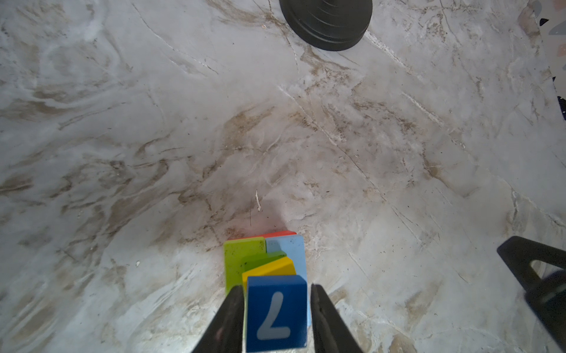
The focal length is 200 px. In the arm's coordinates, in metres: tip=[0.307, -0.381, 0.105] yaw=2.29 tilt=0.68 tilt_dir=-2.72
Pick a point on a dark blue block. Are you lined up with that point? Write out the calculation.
Dark blue block: at (276, 293)
Going straight down, the gripper lands at: (276, 298)
Error right in the image: about 0.000 m
Error up in the image: about 0.003 m
Image right, in the arm's axes = (cos(yaw), sin(yaw)) = (cos(2.29), sin(2.29)) = (-0.659, 0.752)
Image up, in the arm's axes = (-sin(yaw), cos(yaw)) = (-0.752, -0.659)
Move = error right * image right + error up * image up = 0.000 * (-0.659, 0.752) + 0.003 * (-0.752, -0.659) = (-0.002, -0.002) m
Target = tip + move = (0.307, -0.381) + (-0.002, -0.002) = (0.305, -0.383) m
Length of the move = sqrt((-0.002)^2 + (-0.002)^2) = 0.003 m
Lined up (within 0.02 m)? 0.003 < 0.02, so yes
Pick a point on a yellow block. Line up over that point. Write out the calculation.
Yellow block: at (280, 267)
Going straight down, the gripper lands at: (276, 298)
Error right in the image: about 0.006 m
Error up in the image: about 0.010 m
Image right, in the arm's axes = (cos(yaw), sin(yaw)) = (cos(2.29), sin(2.29)) = (-0.659, 0.752)
Image up, in the arm's axes = (-sin(yaw), cos(yaw)) = (-0.752, -0.659)
Move = error right * image right + error up * image up = 0.006 * (-0.659, 0.752) + 0.010 * (-0.752, -0.659) = (-0.011, -0.002) m
Target = tip + move = (0.307, -0.381) + (-0.011, -0.002) = (0.296, -0.383) m
Length of the move = sqrt((-0.011)^2 + (-0.002)^2) = 0.011 m
Lined up to begin with (within 0.02 m)? 0.011 < 0.02, so yes
